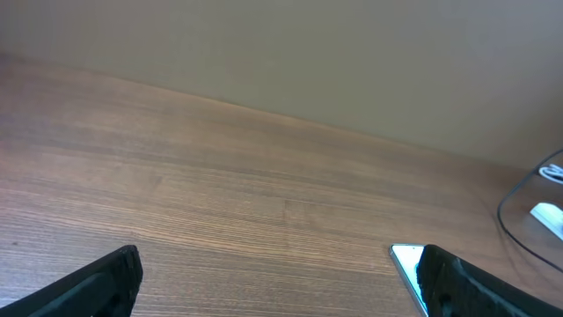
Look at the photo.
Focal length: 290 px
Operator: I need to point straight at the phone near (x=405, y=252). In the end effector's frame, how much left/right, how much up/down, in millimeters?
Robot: right by 158, down by 194
